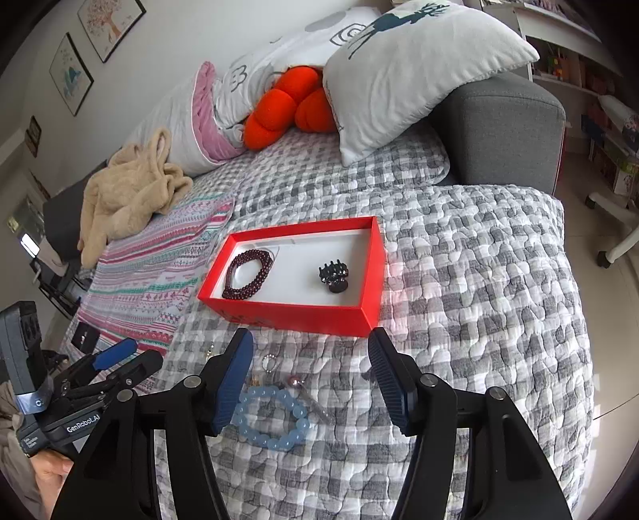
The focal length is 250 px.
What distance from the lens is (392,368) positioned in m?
0.082

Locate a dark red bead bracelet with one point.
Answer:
[249,274]

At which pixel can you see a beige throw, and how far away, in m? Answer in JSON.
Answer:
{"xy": [128, 188], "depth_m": 0.816}

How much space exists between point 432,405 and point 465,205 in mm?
267

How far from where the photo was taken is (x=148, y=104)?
0.895 meters

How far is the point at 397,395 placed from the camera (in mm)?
72

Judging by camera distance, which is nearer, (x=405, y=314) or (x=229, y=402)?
(x=229, y=402)

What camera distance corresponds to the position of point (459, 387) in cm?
14.8

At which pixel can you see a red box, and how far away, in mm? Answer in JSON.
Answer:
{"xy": [304, 312], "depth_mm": 192}

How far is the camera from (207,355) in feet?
0.855

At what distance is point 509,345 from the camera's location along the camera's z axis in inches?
5.76

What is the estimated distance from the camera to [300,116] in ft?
1.911

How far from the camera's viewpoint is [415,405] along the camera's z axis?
0.066 metres

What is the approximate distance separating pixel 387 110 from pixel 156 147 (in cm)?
82.5

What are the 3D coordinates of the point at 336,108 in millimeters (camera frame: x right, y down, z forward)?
(43, -287, 367)

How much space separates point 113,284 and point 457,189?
3.401 ft

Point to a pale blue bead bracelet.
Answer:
[276, 418]

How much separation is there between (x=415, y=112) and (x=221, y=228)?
402 mm

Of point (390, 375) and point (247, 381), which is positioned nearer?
point (390, 375)

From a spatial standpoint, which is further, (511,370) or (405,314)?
(405,314)

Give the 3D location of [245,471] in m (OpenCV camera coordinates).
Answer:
(-0.061, 0.181, 0.161)
